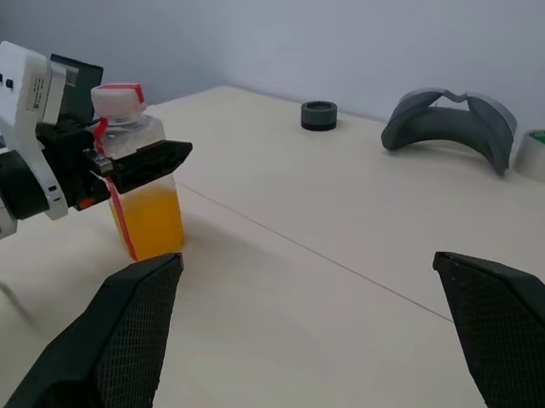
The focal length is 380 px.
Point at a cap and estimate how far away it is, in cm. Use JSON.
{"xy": [121, 99], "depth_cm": 28.1}
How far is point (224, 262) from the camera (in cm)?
36.8
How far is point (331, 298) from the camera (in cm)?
32.2
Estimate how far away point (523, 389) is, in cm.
6.8
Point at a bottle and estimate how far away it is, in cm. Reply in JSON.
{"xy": [147, 216], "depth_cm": 33.4}
